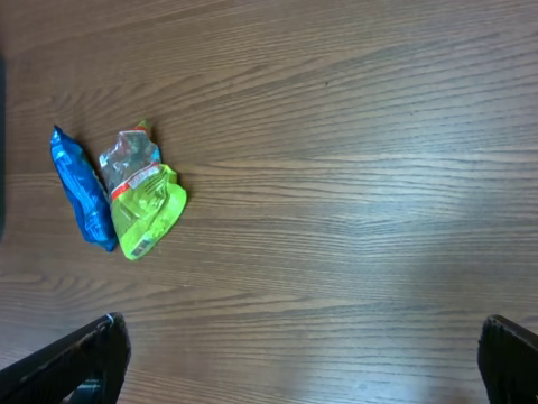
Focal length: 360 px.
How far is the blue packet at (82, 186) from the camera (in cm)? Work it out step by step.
Physical span ≈ 19.1 cm
Edges: (59, 128), (109, 252)
Span in the image = √((109 - 59)² + (252 - 128)²) = 134 px
Distance from the camera = focal length · physical span / span in the image = 360 · 19.1 / 134 = 51.3 cm
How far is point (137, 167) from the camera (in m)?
0.454
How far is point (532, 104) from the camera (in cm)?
35.8
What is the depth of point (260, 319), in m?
0.447
